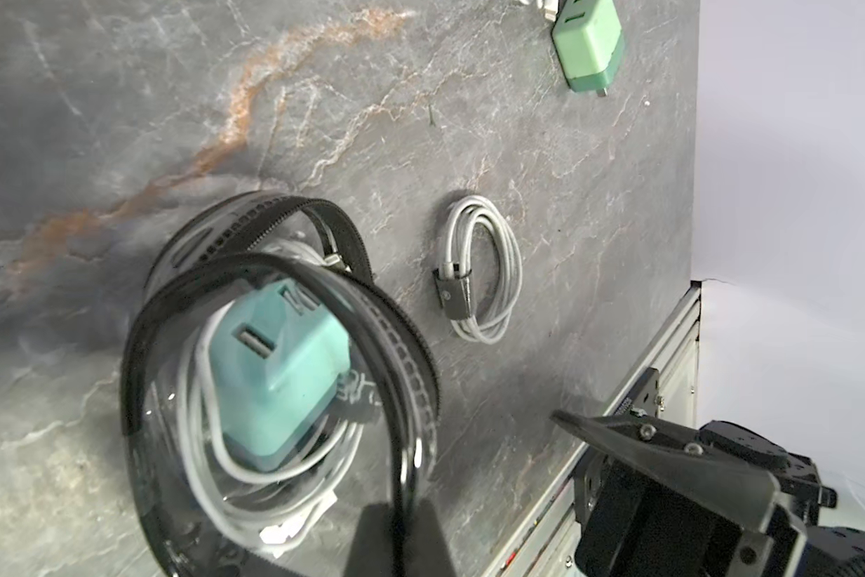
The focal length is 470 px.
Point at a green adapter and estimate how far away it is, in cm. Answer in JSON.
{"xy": [588, 30], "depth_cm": 28.4}
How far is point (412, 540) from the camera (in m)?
0.07
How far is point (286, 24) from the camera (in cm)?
16.6
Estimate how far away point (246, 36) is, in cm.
15.6
